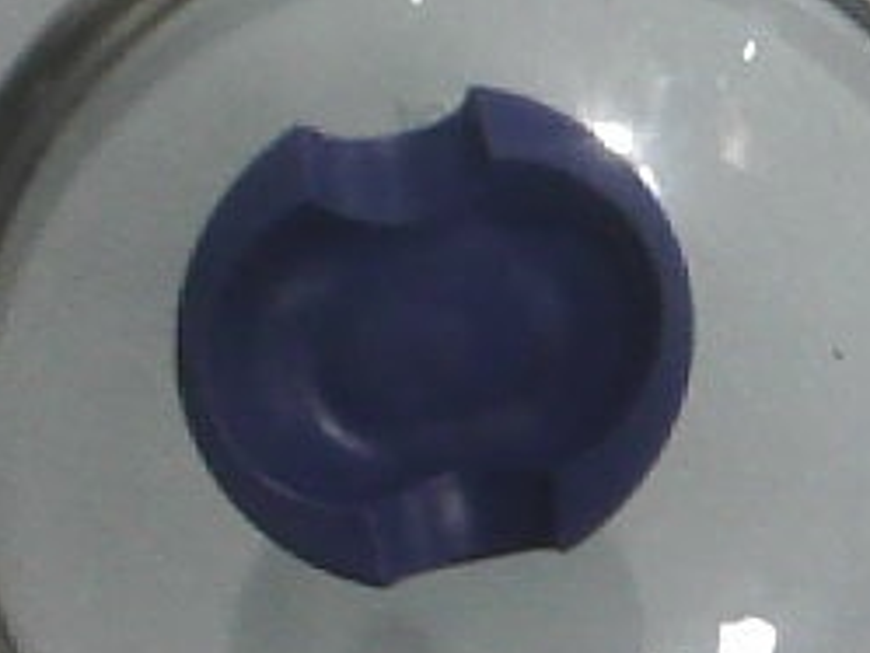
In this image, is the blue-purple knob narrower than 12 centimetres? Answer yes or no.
yes
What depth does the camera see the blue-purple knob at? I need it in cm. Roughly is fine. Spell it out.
twenty-one centimetres
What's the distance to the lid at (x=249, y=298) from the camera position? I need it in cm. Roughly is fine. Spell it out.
twenty-one centimetres
